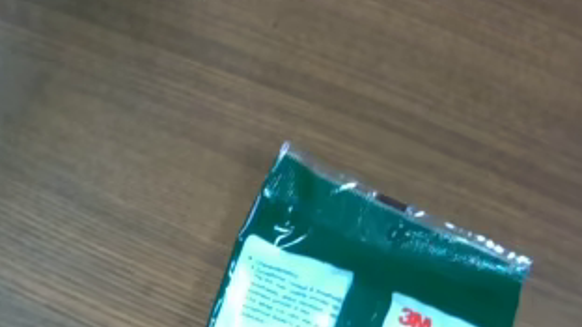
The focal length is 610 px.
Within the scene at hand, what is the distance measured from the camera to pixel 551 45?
1.181 feet

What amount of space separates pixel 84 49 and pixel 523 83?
0.23 m

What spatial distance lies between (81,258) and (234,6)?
151mm

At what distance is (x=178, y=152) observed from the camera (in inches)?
11.53

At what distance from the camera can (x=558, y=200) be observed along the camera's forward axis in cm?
33.5

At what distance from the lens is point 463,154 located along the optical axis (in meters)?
0.33

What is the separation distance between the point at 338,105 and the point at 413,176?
0.05 m

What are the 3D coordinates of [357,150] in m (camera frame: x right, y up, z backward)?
(0.032, 0.006, -0.316)

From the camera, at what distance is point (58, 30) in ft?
0.97

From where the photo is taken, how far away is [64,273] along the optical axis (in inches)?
10.34

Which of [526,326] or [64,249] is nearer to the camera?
[64,249]

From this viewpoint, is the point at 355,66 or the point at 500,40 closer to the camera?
the point at 355,66

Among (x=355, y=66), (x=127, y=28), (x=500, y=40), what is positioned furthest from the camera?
(x=500, y=40)

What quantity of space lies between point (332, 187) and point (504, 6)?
14.9 cm

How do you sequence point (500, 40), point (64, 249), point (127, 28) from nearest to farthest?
1. point (64, 249)
2. point (127, 28)
3. point (500, 40)

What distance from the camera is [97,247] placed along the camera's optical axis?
0.885 ft

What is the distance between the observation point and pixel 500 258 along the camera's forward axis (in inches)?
12.39

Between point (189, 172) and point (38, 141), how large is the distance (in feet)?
0.24

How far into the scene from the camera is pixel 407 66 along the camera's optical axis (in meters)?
0.34

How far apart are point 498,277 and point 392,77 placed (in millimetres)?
113

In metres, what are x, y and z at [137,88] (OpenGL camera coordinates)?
(-0.077, 0.037, -0.297)

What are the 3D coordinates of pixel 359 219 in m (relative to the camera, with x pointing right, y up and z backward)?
(0.031, -0.027, -0.293)

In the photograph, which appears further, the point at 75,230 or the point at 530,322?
the point at 530,322
